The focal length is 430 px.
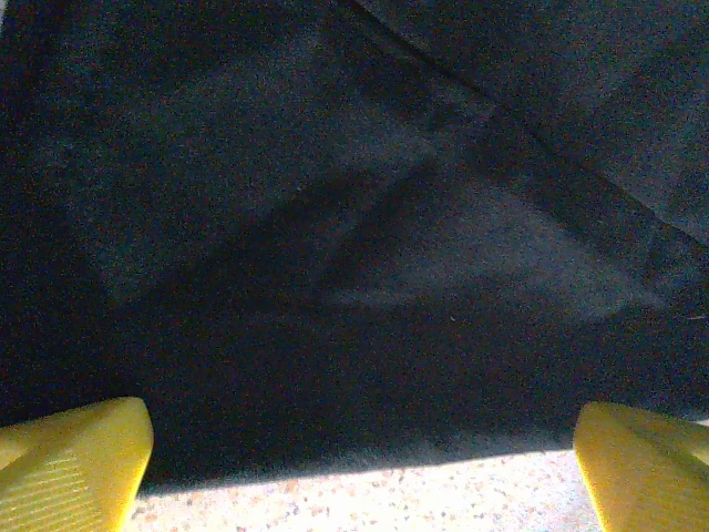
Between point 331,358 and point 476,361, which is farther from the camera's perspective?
point 476,361

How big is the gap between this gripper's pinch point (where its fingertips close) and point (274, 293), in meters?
0.04

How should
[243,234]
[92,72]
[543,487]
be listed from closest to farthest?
[92,72], [243,234], [543,487]

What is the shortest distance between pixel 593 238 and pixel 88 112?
15.9 centimetres

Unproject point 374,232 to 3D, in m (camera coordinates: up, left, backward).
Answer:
(0.009, -0.005, -0.114)

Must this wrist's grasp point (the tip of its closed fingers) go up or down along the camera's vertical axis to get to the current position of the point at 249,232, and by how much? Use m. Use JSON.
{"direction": "up", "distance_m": 0.042}

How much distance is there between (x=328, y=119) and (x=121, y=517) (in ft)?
0.31

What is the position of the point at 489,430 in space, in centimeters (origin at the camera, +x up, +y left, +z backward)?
(-6.5, -5.3, -16.8)

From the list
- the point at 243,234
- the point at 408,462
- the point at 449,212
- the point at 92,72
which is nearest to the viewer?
the point at 92,72

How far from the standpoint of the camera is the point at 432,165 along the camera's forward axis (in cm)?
11.5

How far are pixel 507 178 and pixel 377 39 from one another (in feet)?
0.19

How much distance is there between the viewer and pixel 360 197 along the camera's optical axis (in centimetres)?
10.9

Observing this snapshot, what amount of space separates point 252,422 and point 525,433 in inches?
4.83

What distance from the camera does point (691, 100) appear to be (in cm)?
15.4

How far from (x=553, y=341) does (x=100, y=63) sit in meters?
0.17

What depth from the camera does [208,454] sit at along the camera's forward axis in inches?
4.40

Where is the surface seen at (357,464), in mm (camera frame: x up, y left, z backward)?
(-64, -1, -138)

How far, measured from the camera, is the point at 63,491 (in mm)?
69

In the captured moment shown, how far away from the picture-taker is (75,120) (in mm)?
80

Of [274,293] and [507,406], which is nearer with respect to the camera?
[274,293]

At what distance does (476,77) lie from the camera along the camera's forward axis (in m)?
0.12

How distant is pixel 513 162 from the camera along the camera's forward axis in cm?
12.9

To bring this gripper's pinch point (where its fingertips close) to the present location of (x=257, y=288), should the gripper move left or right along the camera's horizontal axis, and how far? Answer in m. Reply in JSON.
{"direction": "left", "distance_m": 0.025}

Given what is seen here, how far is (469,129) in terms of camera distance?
0.12 metres

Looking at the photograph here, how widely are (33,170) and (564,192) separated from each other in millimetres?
145

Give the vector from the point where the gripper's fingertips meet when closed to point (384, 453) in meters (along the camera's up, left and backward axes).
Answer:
(-0.028, -0.009, -0.050)

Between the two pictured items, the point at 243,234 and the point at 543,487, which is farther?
the point at 543,487
